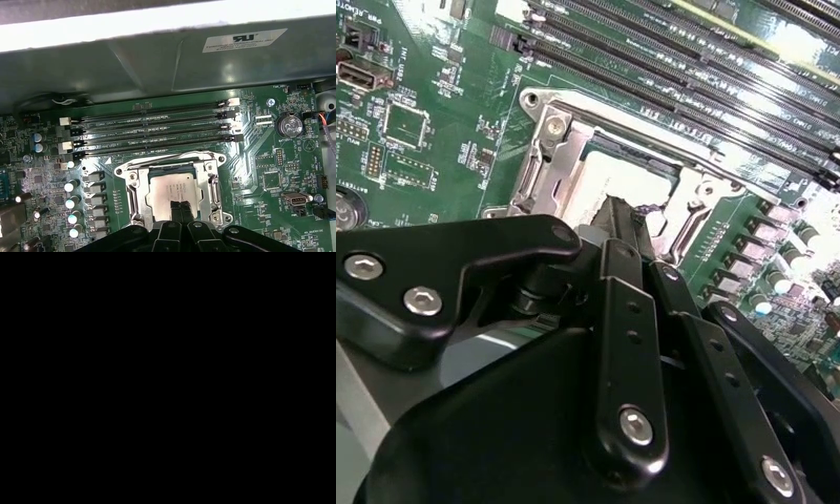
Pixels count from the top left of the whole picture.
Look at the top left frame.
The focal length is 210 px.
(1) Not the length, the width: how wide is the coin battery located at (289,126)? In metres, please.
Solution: About 0.024 m.
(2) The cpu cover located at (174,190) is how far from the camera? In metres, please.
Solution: About 0.183 m.
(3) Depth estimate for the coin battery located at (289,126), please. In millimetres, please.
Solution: About 187 mm.
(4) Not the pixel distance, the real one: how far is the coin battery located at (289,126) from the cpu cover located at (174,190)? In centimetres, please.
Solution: About 11.9 cm.
